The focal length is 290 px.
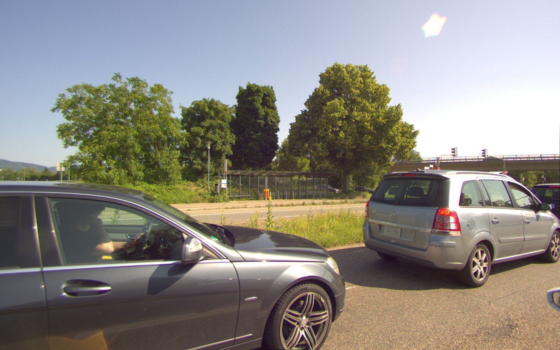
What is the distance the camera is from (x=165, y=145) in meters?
25.8

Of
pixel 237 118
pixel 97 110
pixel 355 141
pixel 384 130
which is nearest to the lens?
pixel 97 110

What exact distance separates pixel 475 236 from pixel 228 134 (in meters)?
29.3

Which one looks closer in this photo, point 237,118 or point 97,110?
point 97,110

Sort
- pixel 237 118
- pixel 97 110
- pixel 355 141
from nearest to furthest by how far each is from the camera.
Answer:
pixel 97 110
pixel 355 141
pixel 237 118

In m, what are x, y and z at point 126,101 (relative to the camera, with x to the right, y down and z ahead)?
(-12.58, -5.85, 23.21)

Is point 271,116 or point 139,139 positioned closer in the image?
point 139,139

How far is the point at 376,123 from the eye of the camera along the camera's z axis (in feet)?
95.5

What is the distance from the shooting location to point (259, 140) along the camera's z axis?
32.9 meters

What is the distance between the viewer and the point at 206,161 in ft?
94.5

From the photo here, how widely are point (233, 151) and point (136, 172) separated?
13438 millimetres

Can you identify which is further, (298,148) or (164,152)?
(298,148)

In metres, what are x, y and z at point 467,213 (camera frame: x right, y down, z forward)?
(2.65, 0.49, 4.10)

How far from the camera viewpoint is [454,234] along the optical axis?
12.8 ft

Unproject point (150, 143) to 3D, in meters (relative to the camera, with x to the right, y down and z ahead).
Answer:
(-13.40, -3.25, 29.32)

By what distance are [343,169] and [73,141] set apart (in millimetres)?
26654

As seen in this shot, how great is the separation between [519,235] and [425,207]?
203 centimetres

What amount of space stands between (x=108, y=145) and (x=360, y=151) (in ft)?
78.4

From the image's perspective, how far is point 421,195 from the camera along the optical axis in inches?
165

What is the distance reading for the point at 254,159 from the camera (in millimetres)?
33621

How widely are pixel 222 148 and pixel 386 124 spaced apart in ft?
54.8

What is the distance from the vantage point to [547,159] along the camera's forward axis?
63.4 m

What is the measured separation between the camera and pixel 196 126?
2793cm
